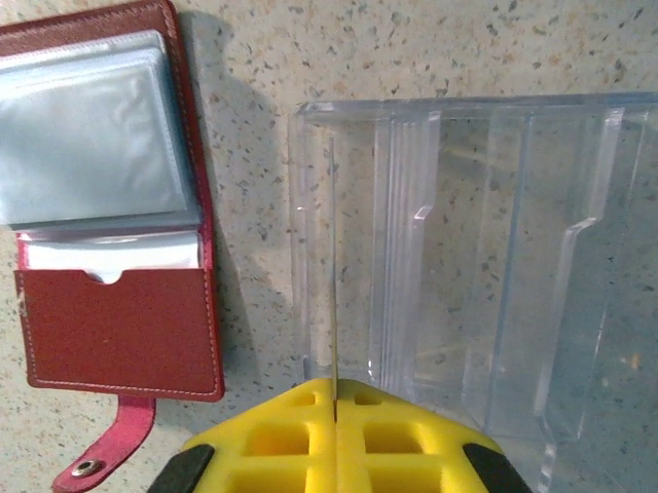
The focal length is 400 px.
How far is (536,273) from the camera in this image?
14.0 cm

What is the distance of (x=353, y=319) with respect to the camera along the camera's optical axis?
16.2 centimetres

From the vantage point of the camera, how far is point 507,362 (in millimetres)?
151

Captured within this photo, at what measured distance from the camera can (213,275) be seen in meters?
0.165

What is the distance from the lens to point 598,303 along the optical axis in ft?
0.452

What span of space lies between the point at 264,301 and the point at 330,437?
4.33 inches

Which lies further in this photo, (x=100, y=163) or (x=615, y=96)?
(x=100, y=163)

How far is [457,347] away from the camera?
15.5 cm

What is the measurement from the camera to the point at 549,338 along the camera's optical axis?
14.5 centimetres

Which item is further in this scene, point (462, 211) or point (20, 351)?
point (20, 351)

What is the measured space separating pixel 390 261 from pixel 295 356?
0.200ft

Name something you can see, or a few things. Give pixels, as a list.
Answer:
- clear box (452, 257)

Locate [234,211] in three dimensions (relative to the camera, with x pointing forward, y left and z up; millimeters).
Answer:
(162, 38, 16)

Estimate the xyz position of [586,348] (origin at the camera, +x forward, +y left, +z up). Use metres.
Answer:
(0.143, -0.092, -0.035)

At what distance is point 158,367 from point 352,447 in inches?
5.47

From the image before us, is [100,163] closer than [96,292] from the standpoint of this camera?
Yes

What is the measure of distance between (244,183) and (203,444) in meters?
0.111

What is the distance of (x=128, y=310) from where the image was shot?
0.174 m
